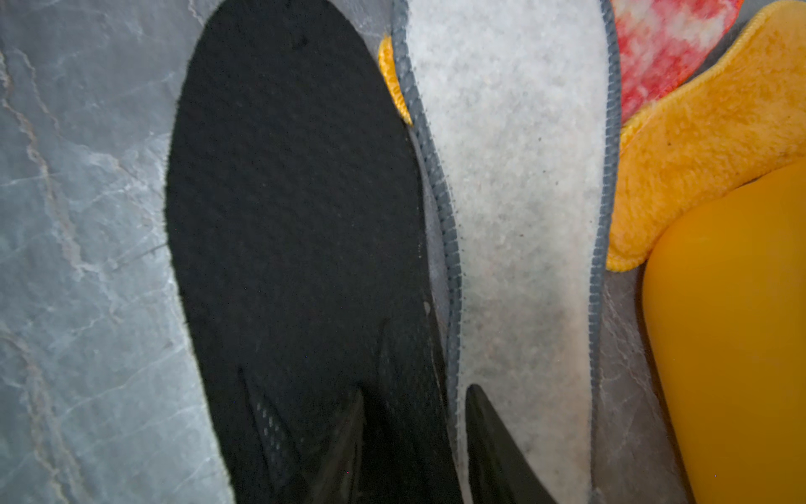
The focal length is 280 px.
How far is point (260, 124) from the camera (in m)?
0.093
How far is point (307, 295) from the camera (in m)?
0.091
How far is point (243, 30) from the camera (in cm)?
9.6
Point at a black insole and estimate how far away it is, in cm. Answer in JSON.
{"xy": [295, 202], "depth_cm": 9.3}
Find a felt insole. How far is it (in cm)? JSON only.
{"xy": [508, 72], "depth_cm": 10.0}
